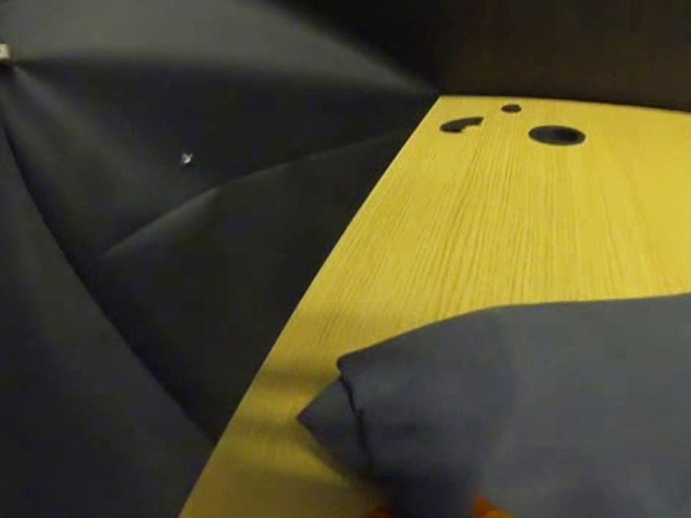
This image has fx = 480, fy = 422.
Tell me the depth offset from the spot at (207, 107) to the spot at (297, 259).

The extra depth of the spot at (297, 259) over the spot at (207, 107) is 8.8 cm.

The spot at (574, 174) to the spot at (344, 261), how far?

Going straight from the spot at (574, 174) to the spot at (344, 261) covers 19.9 cm.

Does the spot at (379, 60) sit beyond the 20 cm mark from the camera? Return a boolean.

true

Estimate the true distance between the spot at (297, 259) and the spot at (379, 60).

A straight line from the spot at (297, 259) to the spot at (379, 60) would be 27.2 cm long.

Are the camera and the spot at (574, 174) separated by more than 50 cm? Return a boolean.

false

How far do you reckon the spot at (445, 196) is from the spot at (207, 107)?

The vector from the spot at (445, 196) to the spot at (207, 107) has a length of 28.6 cm.

depth from camera for the spot at (501, 9)

The scene depth at the spot at (501, 9) is 39.3 cm.

Is the spot at (445, 196) located more distant from the camera compared to the spot at (344, 261)? Return a boolean.

true

